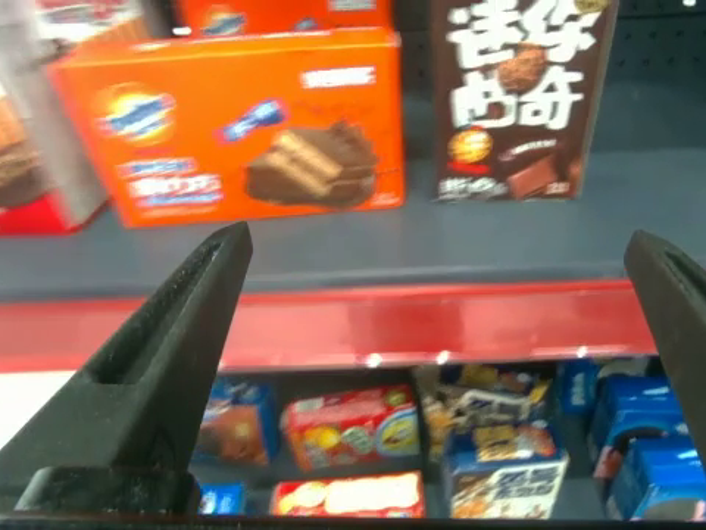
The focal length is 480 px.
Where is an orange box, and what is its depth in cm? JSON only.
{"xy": [241, 127], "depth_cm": 25.3}
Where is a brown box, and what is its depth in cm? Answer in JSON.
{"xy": [519, 49], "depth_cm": 23.8}
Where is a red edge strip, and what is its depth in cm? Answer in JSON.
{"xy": [365, 326], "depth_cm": 24.2}
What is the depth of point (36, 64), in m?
0.252
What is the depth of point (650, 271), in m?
0.114
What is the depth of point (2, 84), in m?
0.233
